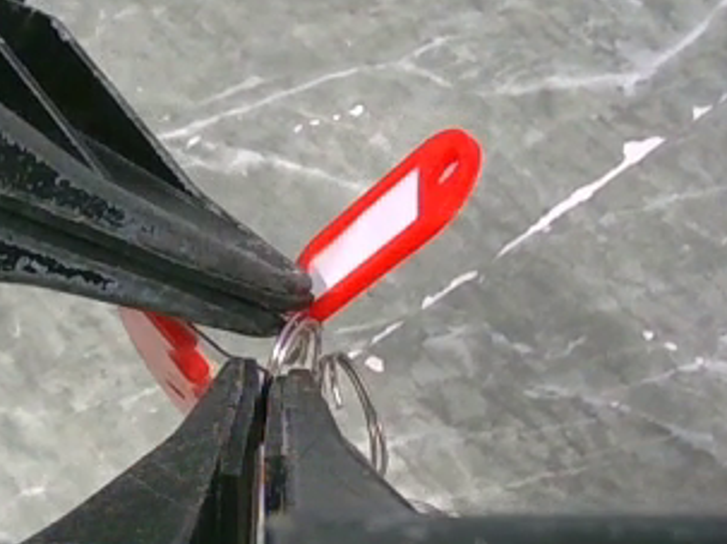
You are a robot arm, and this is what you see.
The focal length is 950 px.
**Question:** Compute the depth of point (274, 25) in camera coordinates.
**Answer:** Point (274, 25) sits 48.8 centimeters from the camera.

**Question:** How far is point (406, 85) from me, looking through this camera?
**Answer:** Measured from the camera, point (406, 85) is 47.3 centimeters away.

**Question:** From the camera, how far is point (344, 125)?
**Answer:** Point (344, 125) has a depth from the camera of 46.6 centimeters.

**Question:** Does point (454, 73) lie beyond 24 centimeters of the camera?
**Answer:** yep

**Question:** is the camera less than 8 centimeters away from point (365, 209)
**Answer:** nope

